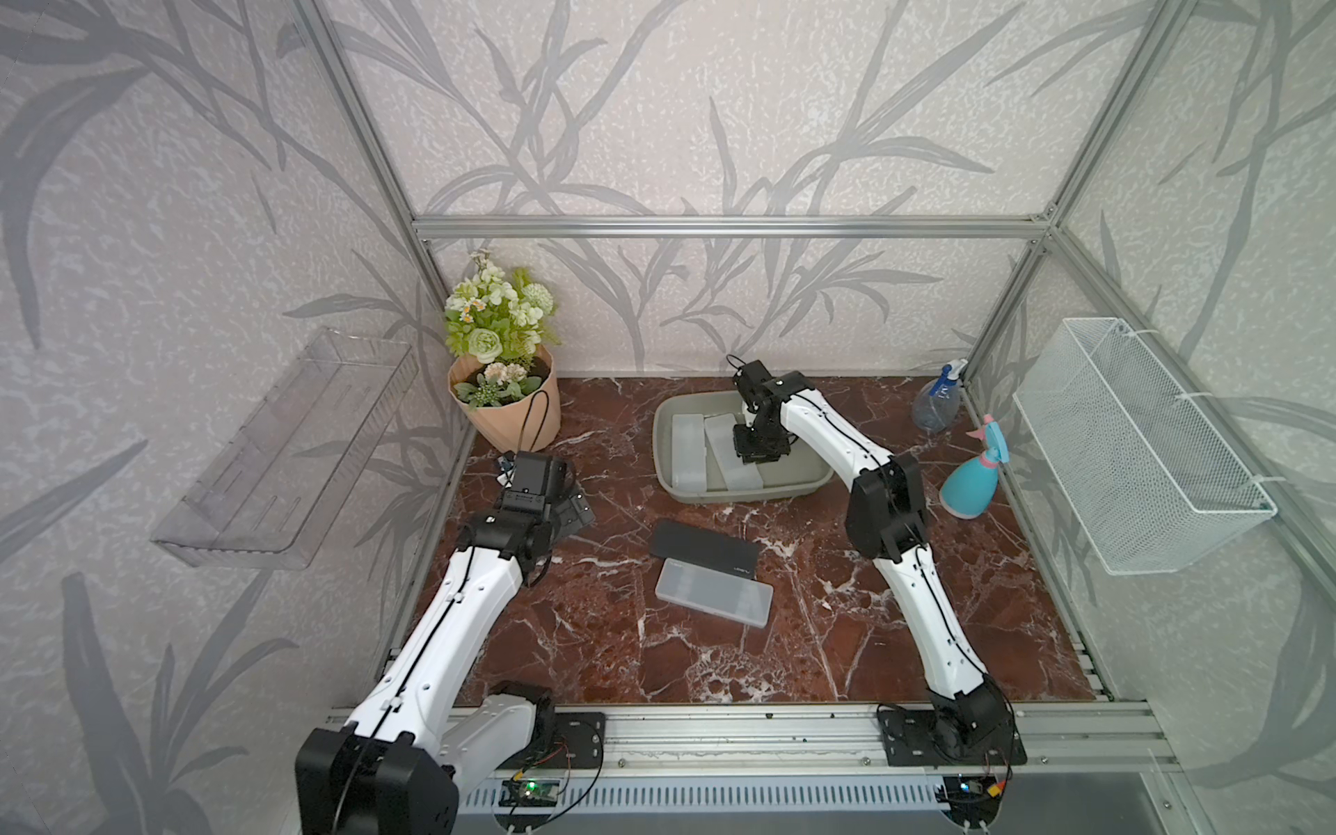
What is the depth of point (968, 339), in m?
1.203
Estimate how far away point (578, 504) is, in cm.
75.6
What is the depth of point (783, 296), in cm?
111.5
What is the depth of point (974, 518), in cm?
98.4
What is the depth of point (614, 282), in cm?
107.9
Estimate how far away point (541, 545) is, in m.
0.578
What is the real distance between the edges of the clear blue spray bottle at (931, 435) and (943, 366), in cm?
17.9
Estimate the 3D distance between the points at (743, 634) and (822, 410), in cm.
40.3
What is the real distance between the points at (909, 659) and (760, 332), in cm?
72.1
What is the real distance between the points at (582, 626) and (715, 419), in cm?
49.2
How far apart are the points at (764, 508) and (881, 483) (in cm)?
39.4
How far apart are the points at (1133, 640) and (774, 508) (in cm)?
60.1
